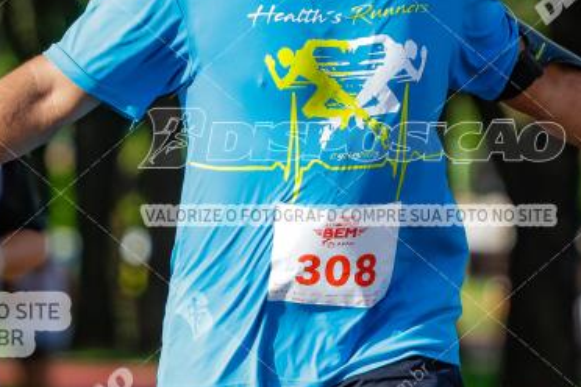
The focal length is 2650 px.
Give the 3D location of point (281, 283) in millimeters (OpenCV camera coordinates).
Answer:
(-16, 164, 4833)

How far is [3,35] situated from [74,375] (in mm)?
4082

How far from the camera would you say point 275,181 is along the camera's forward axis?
4.81m

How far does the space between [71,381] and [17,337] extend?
21555mm

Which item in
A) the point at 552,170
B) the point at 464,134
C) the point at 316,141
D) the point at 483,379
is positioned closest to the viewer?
the point at 316,141

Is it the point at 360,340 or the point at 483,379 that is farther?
the point at 483,379

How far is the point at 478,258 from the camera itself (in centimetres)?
7526

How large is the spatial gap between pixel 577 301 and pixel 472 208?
18.1m

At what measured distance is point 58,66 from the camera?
4918 millimetres

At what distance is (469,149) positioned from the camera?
20.6 feet

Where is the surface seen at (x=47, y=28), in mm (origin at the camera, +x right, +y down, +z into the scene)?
(-2325, -1578, 25458)

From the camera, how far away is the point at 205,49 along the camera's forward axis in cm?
488

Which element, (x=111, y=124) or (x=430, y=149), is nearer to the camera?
(x=430, y=149)

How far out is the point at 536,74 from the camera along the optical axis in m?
5.16

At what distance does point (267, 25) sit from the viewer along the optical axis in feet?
15.9

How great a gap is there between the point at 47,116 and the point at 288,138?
45cm

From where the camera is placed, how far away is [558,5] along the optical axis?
16.0 meters

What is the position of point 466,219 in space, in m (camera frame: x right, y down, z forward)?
(0.38, 0.06, 5.73)

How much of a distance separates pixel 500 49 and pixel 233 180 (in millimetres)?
620

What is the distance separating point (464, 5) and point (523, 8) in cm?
2912

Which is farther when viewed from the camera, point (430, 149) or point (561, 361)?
point (561, 361)

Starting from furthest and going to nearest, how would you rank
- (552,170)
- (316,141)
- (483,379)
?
1. (483,379)
2. (552,170)
3. (316,141)

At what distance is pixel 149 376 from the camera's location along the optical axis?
94.2ft
